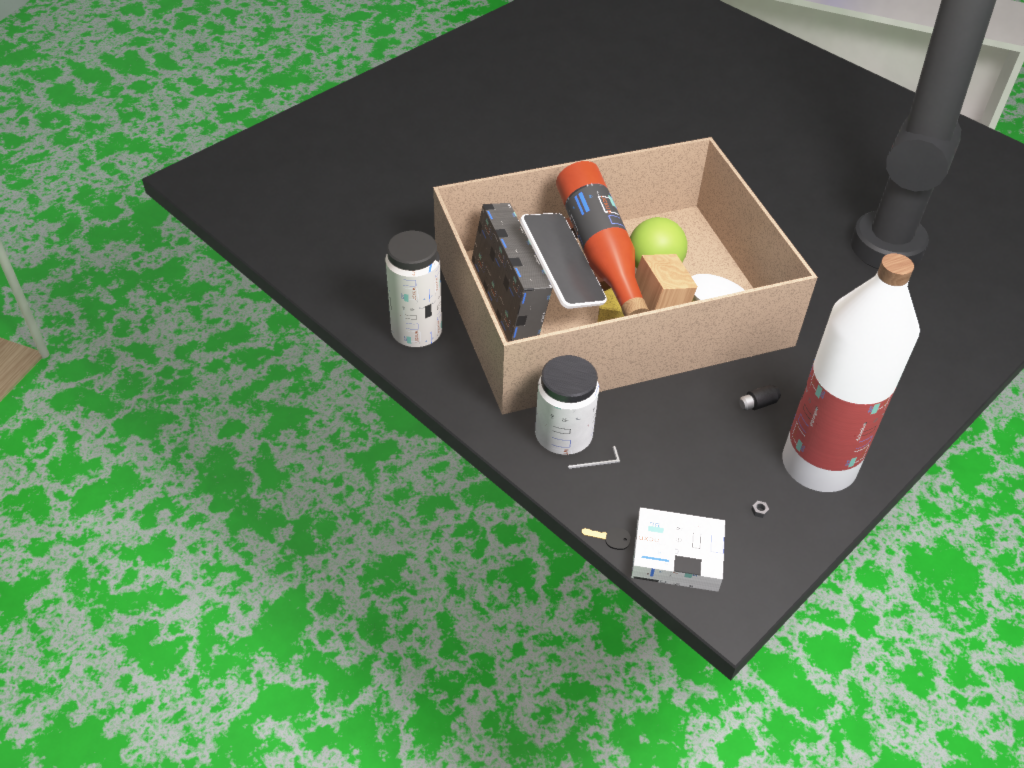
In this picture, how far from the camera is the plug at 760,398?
1.29 m.
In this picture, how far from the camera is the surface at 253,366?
2.53 m.
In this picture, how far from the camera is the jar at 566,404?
1.19 m.
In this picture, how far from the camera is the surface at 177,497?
2.27 m.
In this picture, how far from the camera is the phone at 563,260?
1.33 m.
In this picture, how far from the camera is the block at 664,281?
1.31 m.
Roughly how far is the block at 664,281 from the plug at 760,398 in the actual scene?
0.18 m.
